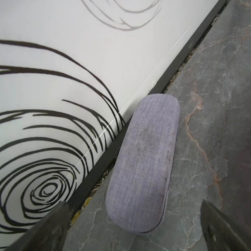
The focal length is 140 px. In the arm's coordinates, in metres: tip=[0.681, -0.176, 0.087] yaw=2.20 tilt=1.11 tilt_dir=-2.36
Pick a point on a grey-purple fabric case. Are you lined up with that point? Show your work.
Grey-purple fabric case: pixel (145, 165)
Going straight down, the gripper lands at: (148, 216)
Gap right in the picture ≈ 0.001 m
Gap up in the picture ≈ 0.042 m
Picture right, in the arm's axes = (cos(yaw), sin(yaw)) = (cos(2.20), sin(2.20)) = (-0.589, 0.808)
Picture up, in the arm's axes = (-sin(yaw), cos(yaw)) = (-0.808, -0.589)
Move = gap right · picture right + gap up · picture up = 0.001 · (-0.589, 0.808) + 0.042 · (-0.808, -0.589) = (-0.035, -0.024) m
Goal = tip + move = (0.681, -0.176) + (-0.035, -0.024) = (0.646, -0.200) m
Distance to move = √((-0.035)² + (-0.024)²) = 0.042 m
Lined up (within 0.02 m)? 0.042 ≥ 0.02, so no
